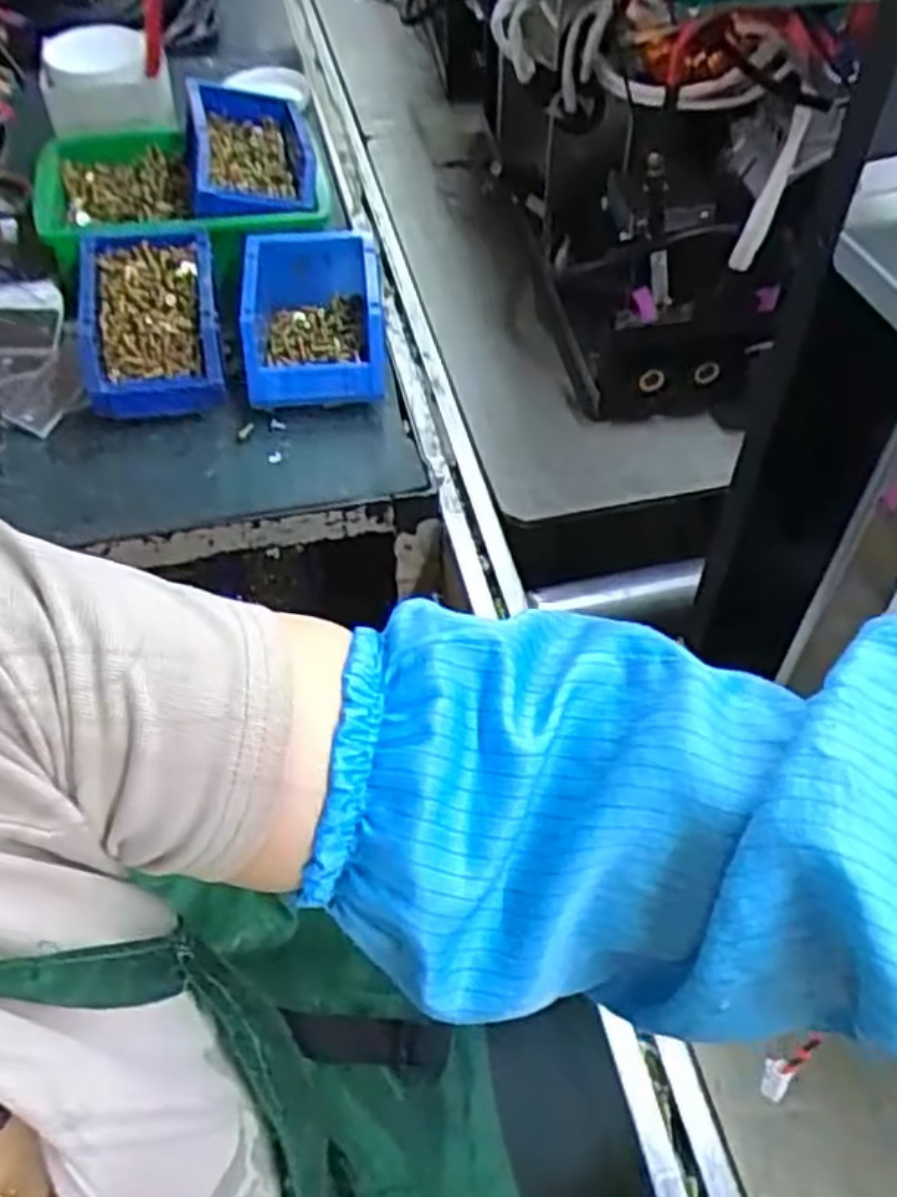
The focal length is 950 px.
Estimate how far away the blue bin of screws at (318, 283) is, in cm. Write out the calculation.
Edges: (312, 233), (312, 407)
Physical size ≈ 14.2 cm
Size in the image = 407 - 233 = 174 px
Depth = focal length * physical size / size in the image = 950 * 14.2 / 174 = 77.5 cm
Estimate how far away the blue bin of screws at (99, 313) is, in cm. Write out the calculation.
Edges: (149, 232), (149, 419)
Physical size ≈ 15.0 cm
Size in the image = 419 - 232 = 187 px
Depth = focal length * physical size / size in the image = 950 * 15.0 / 187 = 76.2 cm
